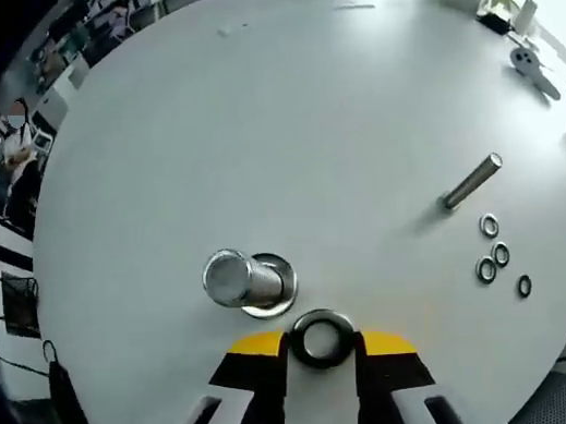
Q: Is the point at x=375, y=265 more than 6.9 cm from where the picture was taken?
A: yep
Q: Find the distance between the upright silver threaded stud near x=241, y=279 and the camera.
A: 7.2 cm
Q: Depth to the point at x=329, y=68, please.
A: 20.0 cm
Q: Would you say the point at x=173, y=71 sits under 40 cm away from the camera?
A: yep
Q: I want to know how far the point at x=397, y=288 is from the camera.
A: 11.7 cm
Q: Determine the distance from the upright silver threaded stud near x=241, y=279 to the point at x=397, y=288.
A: 9.5 cm
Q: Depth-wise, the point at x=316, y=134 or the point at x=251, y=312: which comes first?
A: the point at x=251, y=312
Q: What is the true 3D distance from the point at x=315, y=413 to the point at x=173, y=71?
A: 39.4 cm
